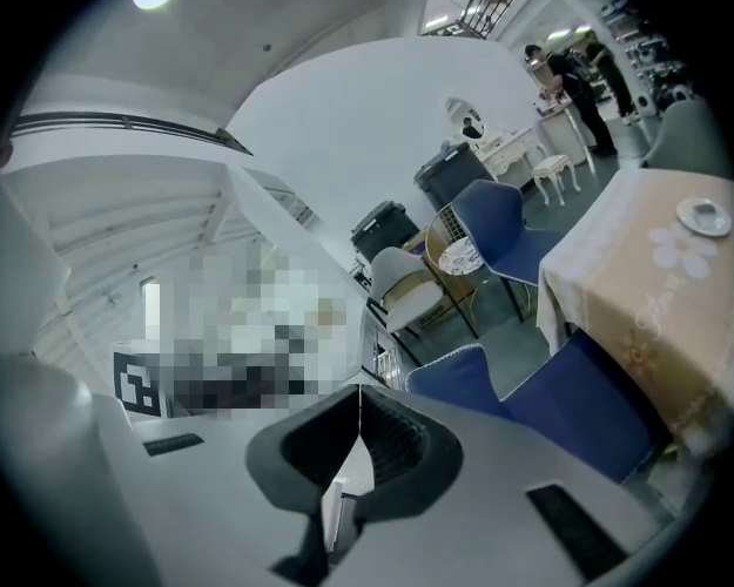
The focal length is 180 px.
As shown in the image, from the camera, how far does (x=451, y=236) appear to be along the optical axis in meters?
1.32

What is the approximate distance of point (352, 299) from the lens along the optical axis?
156.5 centimetres

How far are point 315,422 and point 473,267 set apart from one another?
1057mm

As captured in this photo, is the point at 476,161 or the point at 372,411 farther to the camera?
the point at 476,161

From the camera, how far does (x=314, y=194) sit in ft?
6.65

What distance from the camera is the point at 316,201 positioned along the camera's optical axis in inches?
81.23

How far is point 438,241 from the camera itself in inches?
51.20

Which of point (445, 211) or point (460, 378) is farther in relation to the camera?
point (445, 211)

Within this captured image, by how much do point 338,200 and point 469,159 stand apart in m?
1.48

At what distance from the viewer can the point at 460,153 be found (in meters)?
1.16

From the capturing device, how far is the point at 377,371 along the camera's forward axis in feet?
3.83

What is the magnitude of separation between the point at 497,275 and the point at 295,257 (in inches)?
57.67

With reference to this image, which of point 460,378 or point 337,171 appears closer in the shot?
point 460,378

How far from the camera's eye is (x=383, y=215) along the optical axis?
4.742ft

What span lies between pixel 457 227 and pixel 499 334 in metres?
0.86

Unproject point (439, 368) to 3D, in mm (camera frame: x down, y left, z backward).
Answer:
(132, -131, -289)

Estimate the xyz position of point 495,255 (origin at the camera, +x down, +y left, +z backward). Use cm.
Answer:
(-20.1, -66.2, -80.1)

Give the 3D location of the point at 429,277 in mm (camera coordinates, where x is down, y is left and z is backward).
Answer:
(-128, -500, -1383)

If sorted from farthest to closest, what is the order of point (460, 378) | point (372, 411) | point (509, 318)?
point (509, 318)
point (460, 378)
point (372, 411)

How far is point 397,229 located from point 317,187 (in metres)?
1.27

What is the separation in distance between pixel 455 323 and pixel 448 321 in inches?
3.25

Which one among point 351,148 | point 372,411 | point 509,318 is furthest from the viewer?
point 351,148

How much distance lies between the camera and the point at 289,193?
105.03 inches
